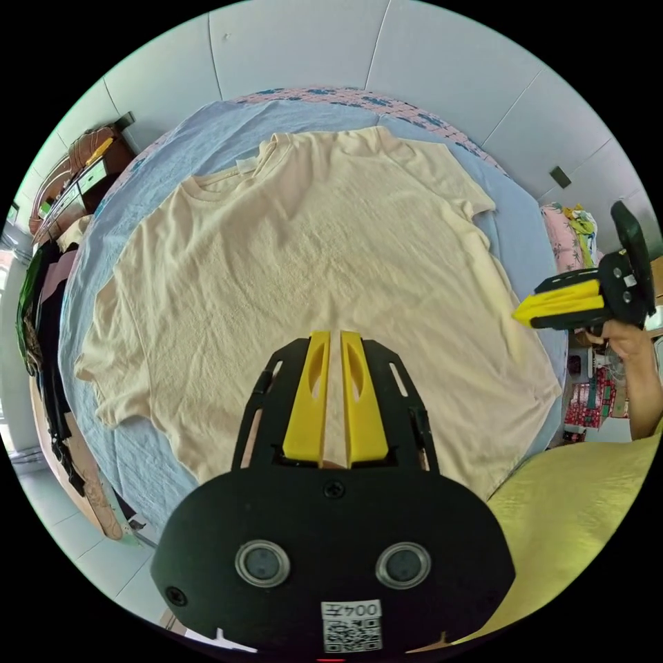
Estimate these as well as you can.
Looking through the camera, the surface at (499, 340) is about 24 cm away.
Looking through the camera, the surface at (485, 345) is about 24 cm away.
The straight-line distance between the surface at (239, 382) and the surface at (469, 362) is 30 cm.
